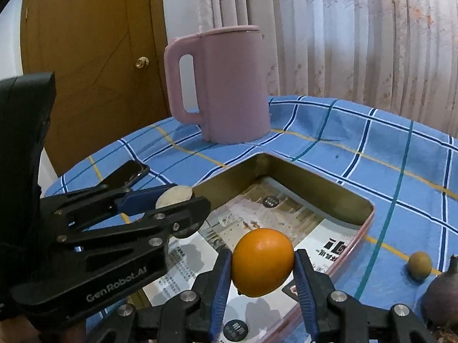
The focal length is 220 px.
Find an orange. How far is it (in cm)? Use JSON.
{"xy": [263, 256], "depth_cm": 10.6}
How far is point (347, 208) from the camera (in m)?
0.197
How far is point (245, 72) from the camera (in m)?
0.311
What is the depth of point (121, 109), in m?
0.798
